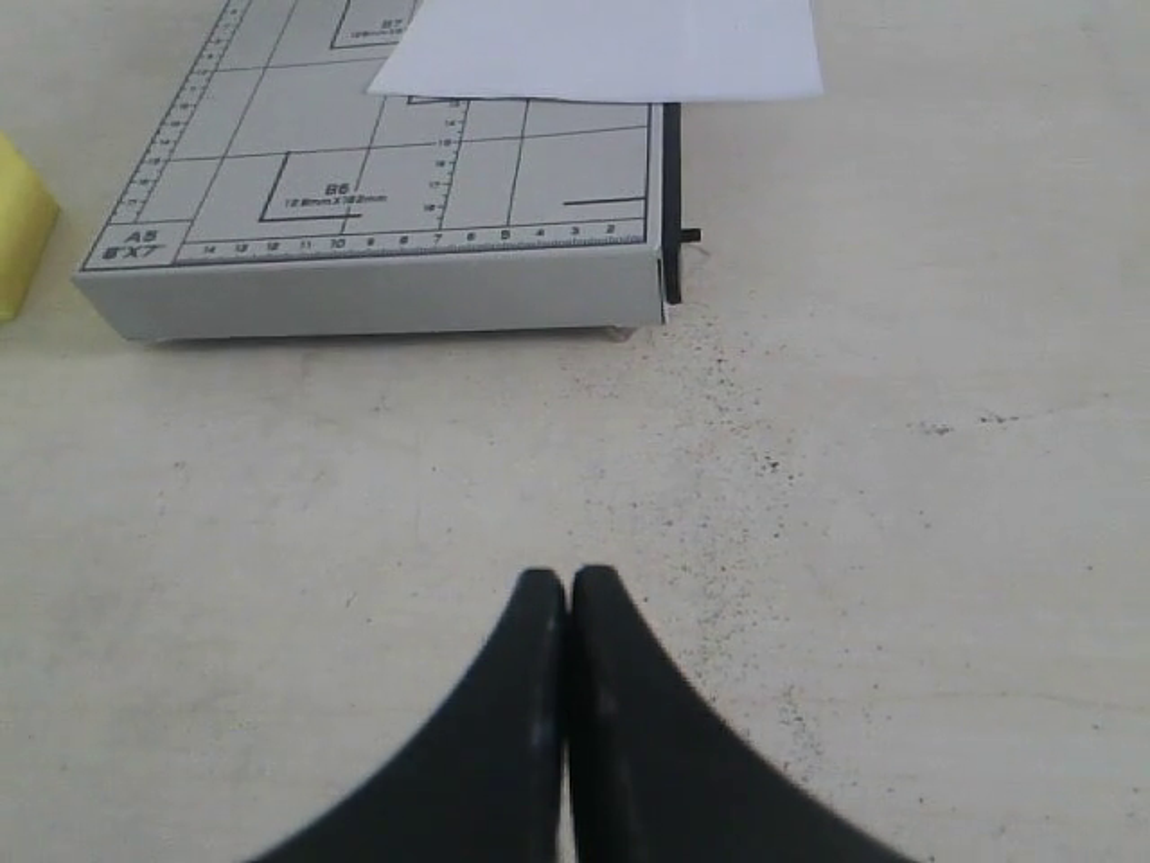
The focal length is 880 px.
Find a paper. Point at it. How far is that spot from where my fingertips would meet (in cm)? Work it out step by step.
Where the fingertips would meet: pixel (567, 627), depth: about 12.0 cm
Paper: pixel (464, 49), depth: about 31.2 cm
Forward = object depth - fingertip depth = 31.2 - 12.0 = 19.2 cm
Right of the fingertips: about -3.7 cm
Down from the fingertips: about -15.2 cm
Total distance = sqrt(forward^2 + right^2 + down^2) = sqrt(19.2^2 + (-3.7)^2 + (-15.2)^2) = 24.8 cm
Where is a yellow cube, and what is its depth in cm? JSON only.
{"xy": [29, 211], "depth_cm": 33.3}
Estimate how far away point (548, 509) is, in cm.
23.8
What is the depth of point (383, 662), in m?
0.22
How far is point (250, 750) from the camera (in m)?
0.21
